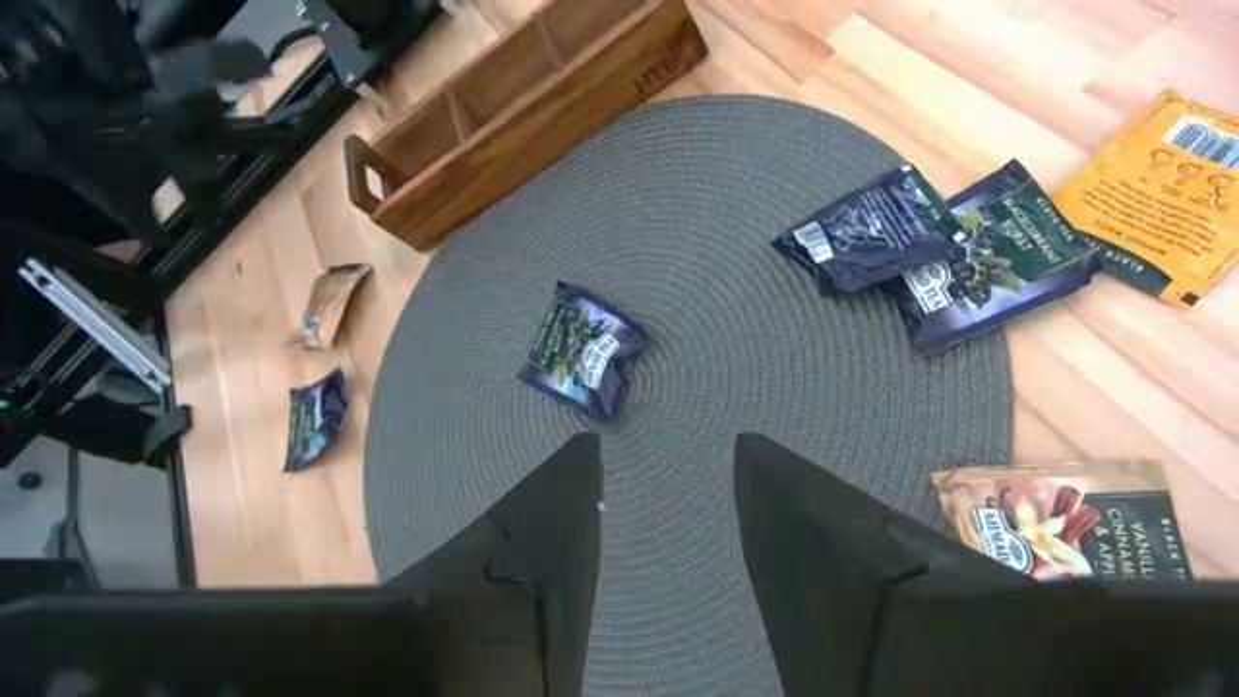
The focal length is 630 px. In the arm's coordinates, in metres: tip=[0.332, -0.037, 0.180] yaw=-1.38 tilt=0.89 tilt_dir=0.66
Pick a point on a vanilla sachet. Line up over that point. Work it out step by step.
Vanilla sachet: at (1056, 514)
Going straight down, the gripper lands at: (861, 554)
Error right in the picture ~ 0.072 m
Error up in the picture ~ 0.010 m
Picture right, in the arm's axes = (cos(yaw), sin(yaw)) = (cos(-1.38), sin(-1.38)) = (0.190, -0.982)
Picture up, in the arm's axes = (-sin(yaw), cos(yaw)) = (0.982, 0.190)
Move = error right * picture right + error up * picture up = 0.072 * (0.190, -0.982) + 0.010 * (0.982, 0.190) = (0.024, -0.069) m
Target = tip + move = (0.332, -0.037) + (0.024, -0.069) = (0.356, -0.106) m
Length of the move = sqrt(0.024**2 + (-0.069)**2) = 0.073 m
Lined up before moving (within 0.02 m)? 0.073 >= 0.02, so no
